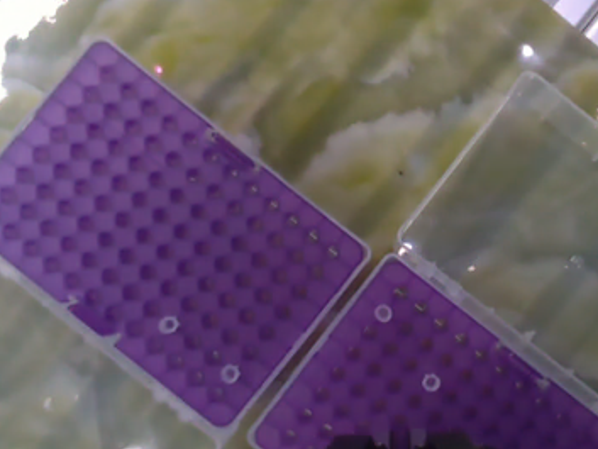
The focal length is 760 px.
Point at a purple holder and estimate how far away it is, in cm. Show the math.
Position in the image: (143, 221)
Edges: (26, 128), (297, 343)
Apparent span = √((297 - 26)² + (343 - 128)²) = 346 px
Physical span ≈ 12.0 cm
Distance from the camera = focal length × physical span / apparent span = 760 × 12.0 / 346 = 26.4 cm
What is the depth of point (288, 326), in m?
0.267
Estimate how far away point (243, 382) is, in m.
0.266
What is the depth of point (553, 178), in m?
0.315
